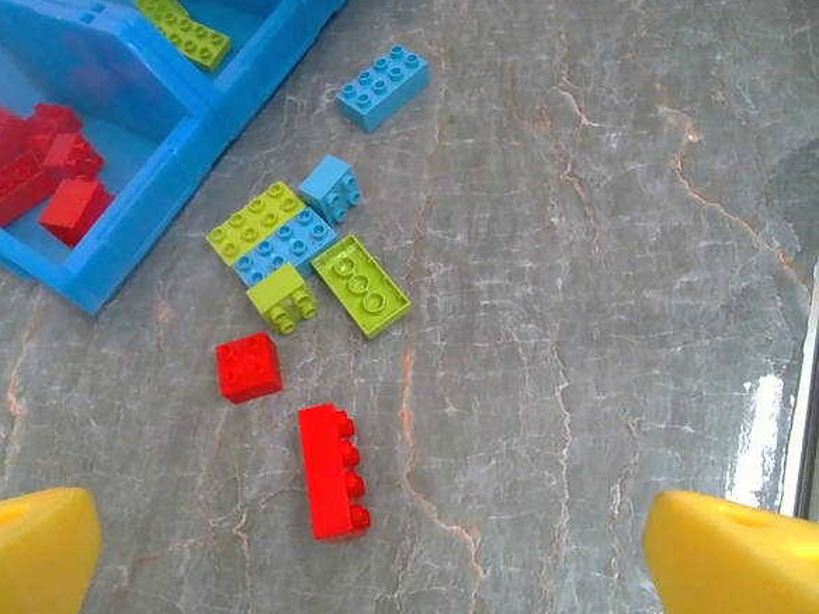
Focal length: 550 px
The range from the camera to the red lego is 270 mm.
The left/right displacement of the red lego relative to the tool tip is 18 mm to the left.
